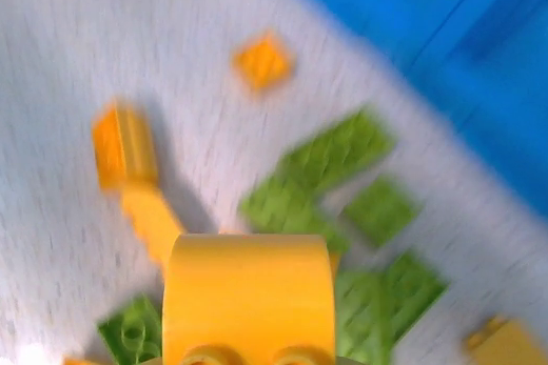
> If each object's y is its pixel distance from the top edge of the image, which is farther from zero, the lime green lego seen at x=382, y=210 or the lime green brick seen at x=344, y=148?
The lime green lego
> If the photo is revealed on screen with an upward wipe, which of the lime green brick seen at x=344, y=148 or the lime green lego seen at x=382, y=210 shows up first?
The lime green lego
